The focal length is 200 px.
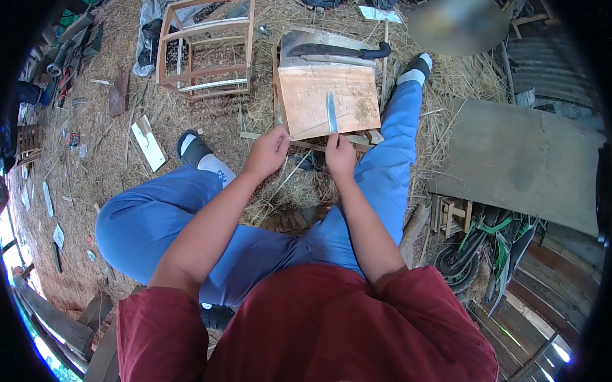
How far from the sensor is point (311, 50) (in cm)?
45.5

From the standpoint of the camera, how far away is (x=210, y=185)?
1.691ft

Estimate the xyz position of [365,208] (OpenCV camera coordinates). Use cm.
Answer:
(12.8, 3.7, 42.5)

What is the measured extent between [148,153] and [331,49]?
0.729 m

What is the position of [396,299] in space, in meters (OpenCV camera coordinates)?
(0.148, 0.177, 0.268)

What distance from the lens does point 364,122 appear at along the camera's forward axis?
534 mm

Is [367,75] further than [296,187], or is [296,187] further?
[296,187]

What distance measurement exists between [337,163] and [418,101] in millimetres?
487

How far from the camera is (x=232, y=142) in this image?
0.672 meters

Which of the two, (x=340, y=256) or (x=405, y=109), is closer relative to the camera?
(x=340, y=256)

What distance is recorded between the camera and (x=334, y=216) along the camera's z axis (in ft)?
1.568

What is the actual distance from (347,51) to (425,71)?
507 mm

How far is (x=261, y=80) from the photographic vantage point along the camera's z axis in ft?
2.138

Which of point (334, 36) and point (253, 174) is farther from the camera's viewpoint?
point (334, 36)

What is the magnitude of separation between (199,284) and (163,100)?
698mm

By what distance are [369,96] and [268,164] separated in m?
0.359

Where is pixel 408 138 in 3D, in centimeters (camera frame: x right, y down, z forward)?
(31.6, -16.4, 54.8)

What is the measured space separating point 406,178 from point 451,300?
1.212ft

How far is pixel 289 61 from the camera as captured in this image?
45.7 centimetres

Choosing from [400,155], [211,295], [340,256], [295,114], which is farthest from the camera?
[400,155]

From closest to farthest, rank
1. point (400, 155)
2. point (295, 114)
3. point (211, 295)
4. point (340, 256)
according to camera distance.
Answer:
point (211, 295)
point (340, 256)
point (295, 114)
point (400, 155)

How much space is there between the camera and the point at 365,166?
1.781ft

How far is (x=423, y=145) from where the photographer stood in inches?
31.04
